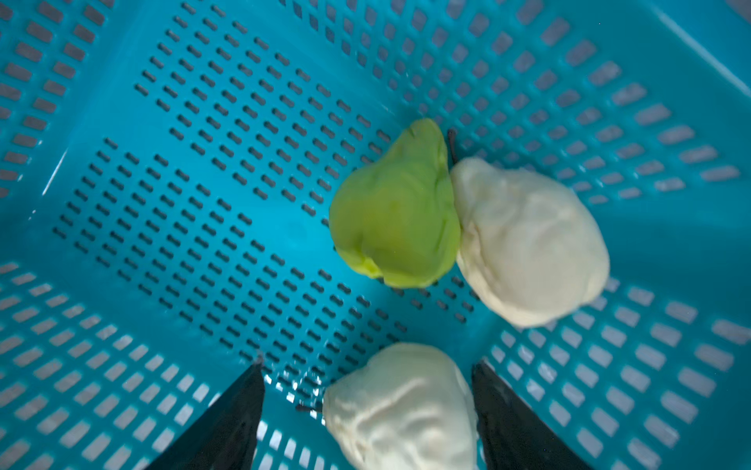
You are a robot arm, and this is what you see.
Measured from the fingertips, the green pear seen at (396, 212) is 6.0 centimetres away.
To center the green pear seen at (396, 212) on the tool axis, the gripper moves 1.1 centimetres right and 4.6 centimetres up.
